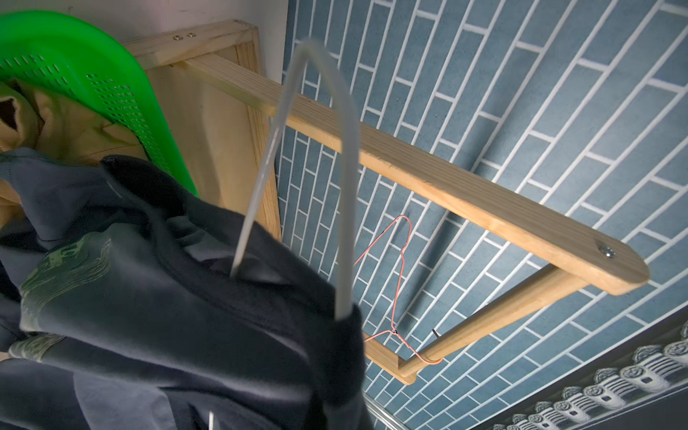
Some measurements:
Is the surface at x=597, y=218 less than 0.2 m out from the lens? Answer in JSON.
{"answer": false}

Is the surface at x=605, y=361 less than 0.3 m out from the lens? Answer in JSON.
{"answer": false}

Is the surface at x=134, y=65 less than 0.1 m out from the lens? Answer in JSON.
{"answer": false}

Is the surface at x=286, y=33 less than 0.3 m out from the lens? Answer in JSON.
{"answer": false}

Is the surface at x=514, y=32 less than 0.61 m out from the lens? Answer in JSON.
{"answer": true}

Is the surface at x=72, y=104 less than 0.12 m out from the lens? Answer in JSON.
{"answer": false}

Need depth of the surface at x=566, y=377 from the camera. (Unit: m) Answer in JSON.
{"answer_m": 0.514}

